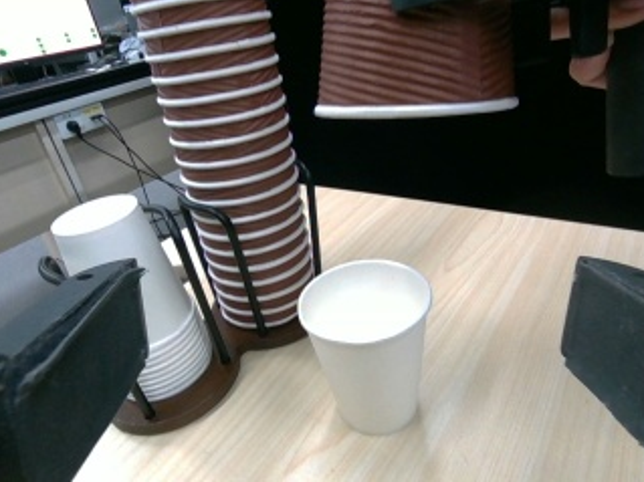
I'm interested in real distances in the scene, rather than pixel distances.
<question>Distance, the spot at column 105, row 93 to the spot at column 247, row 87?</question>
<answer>139.1 cm</answer>
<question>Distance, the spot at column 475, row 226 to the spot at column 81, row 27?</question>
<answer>180.1 cm</answer>
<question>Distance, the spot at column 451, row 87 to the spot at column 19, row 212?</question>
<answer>158.5 cm</answer>
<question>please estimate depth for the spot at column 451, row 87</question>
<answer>16.2 cm</answer>
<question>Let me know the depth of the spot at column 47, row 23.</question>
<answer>157.1 cm</answer>
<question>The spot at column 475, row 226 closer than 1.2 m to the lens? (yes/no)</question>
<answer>yes</answer>
